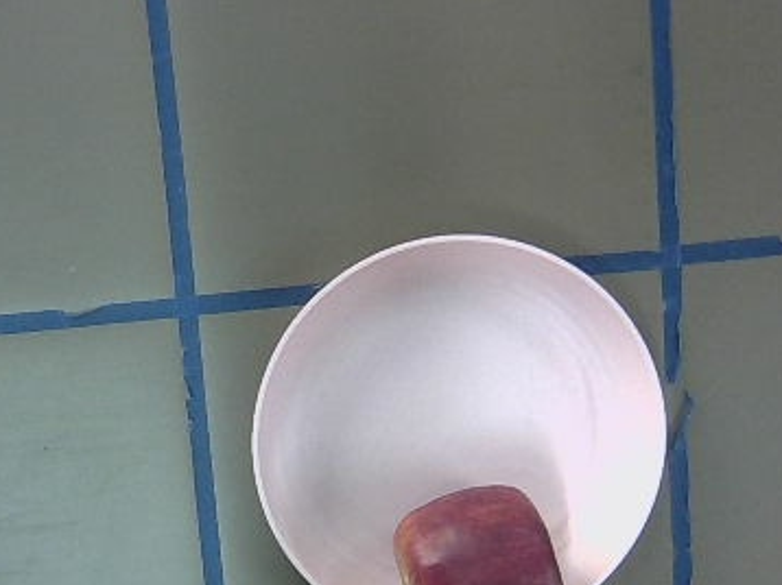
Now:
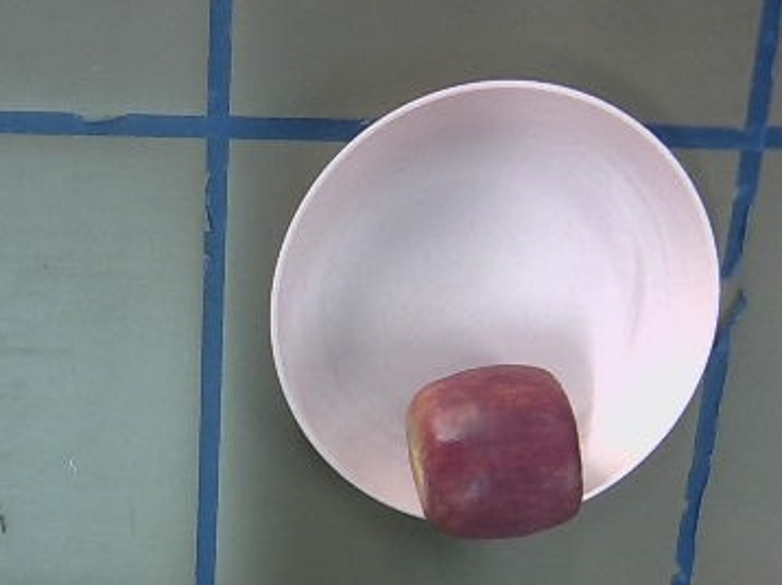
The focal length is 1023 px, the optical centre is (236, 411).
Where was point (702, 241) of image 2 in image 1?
[638, 353]
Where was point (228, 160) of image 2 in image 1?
[199, 334]
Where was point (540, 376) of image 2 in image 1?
[508, 493]
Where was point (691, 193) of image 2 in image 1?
[619, 312]
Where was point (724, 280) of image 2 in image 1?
[667, 385]
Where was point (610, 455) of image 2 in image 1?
[592, 559]
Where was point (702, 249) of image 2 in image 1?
[640, 361]
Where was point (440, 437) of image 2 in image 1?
[424, 562]
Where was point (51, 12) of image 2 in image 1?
[28, 226]
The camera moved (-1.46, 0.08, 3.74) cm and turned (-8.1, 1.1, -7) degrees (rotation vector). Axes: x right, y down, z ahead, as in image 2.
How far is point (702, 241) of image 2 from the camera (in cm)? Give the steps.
Match in image 1: (638, 353)
Lens distortion: small
Corrected for the turn = (638, 353) rotated by (8.1, -1.1, 7) degrees = (634, 256)
Parallax in x = 634 - 702 = -68 px
Pixels from centre = 634 - 236 = 398 px
Depth = (focal length * move right - pixels from centre * move ahead) / parallax = (1023 * (-1.46) - 398 * 3.74) / (-68) = (-1493.58 - 1488.52) / (-68) = -2982.1 / (-68) = 43.9 cm
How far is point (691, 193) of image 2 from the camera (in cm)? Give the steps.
Match in image 1: (619, 312)
Lens distortion: small
Corrected for the turn = (619, 312) rotated by (8.1, -1.1, 7) degrees = (623, 212)
Parallax in x = 623 - 691 = -68 px
Pixels from centre = 623 - 236 = 387 px
Depth = (focal length * move right - pixels from centre * move ahead) / parallax = (1023 * (-1.46) - 387 * 3.74) / (-68) = (-1493.58 - 1447.38) / (-68) = -2940.96 / (-68) = 43.2 cm
